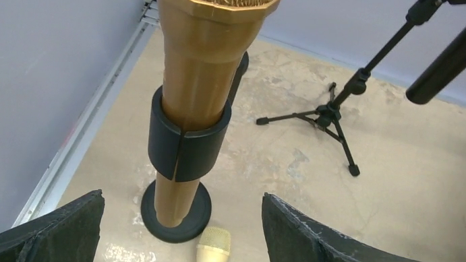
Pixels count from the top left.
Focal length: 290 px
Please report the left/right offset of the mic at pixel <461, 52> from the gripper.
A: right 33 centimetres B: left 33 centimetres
A
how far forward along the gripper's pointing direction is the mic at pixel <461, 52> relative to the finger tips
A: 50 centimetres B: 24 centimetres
B
